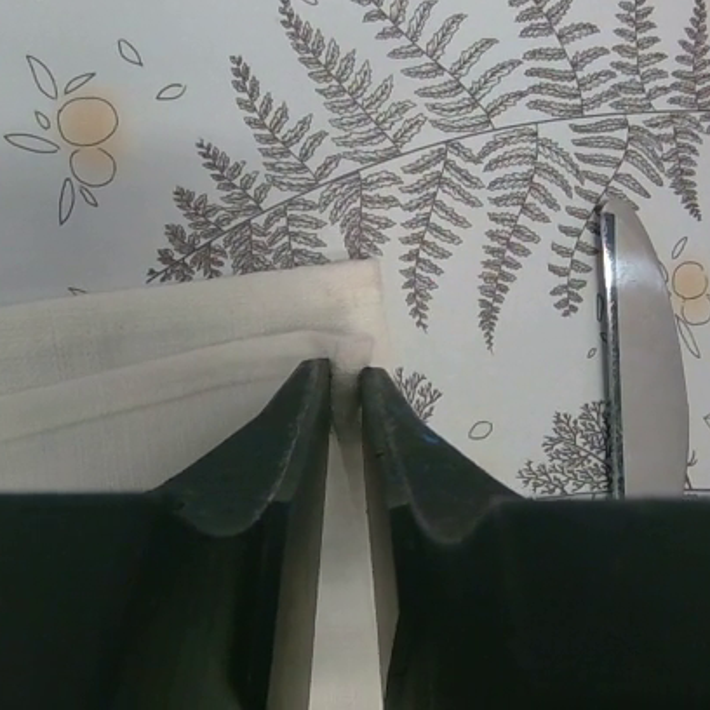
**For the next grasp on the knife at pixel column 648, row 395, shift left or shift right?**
right

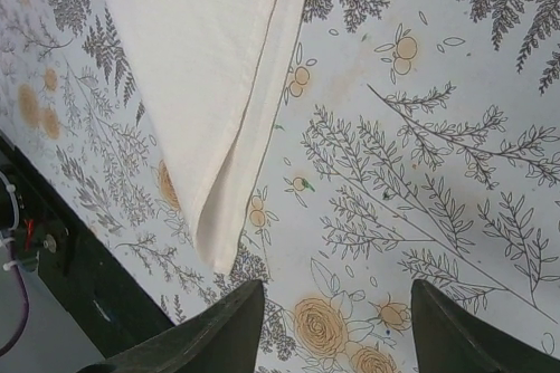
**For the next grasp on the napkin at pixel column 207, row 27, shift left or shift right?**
left

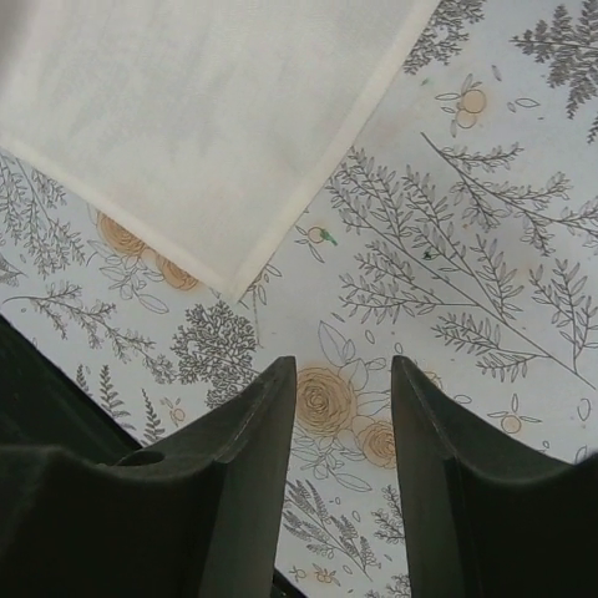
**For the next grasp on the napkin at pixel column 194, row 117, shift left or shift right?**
left

